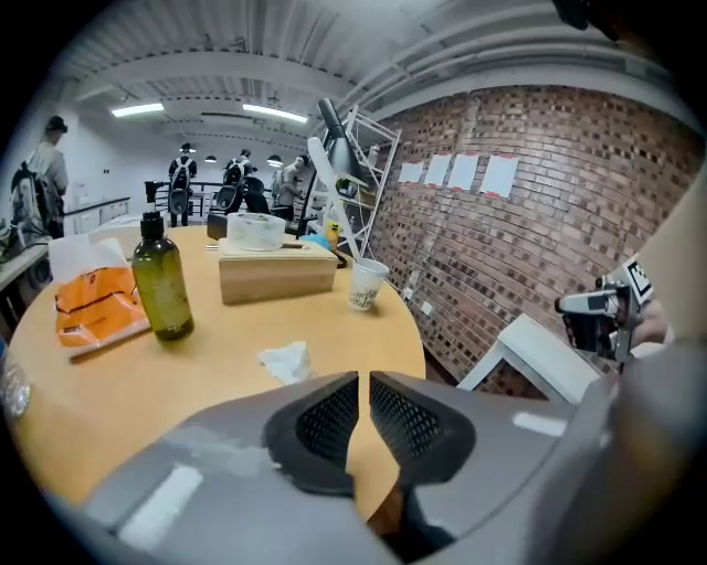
range delta the surface at <380, 244> minus the wooden tissue box seen at <276, 272> (millimeters)	1639
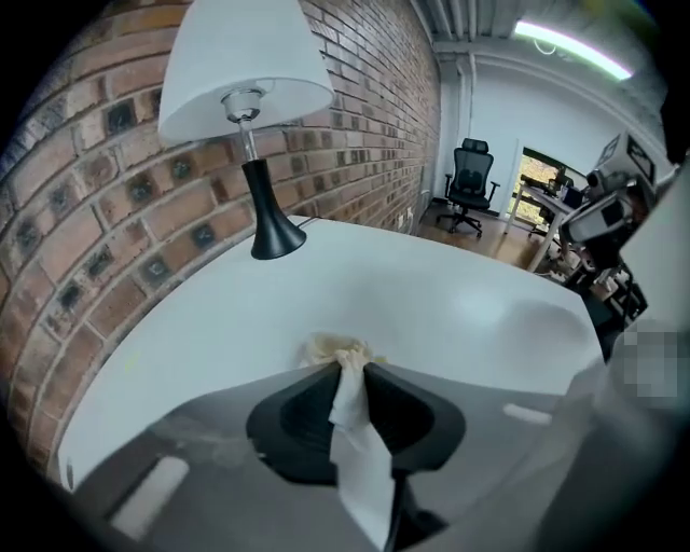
range delta the office chair seen at <470, 182> minus the surface at <364, 279> (millimeters)	1439
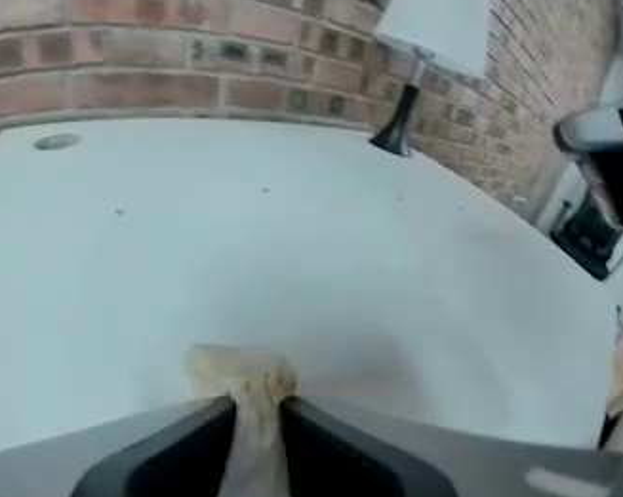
range delta the white table seen at <200, 254> minus the crumpled beige tissue seen at <242, 376> (millimeters)	69
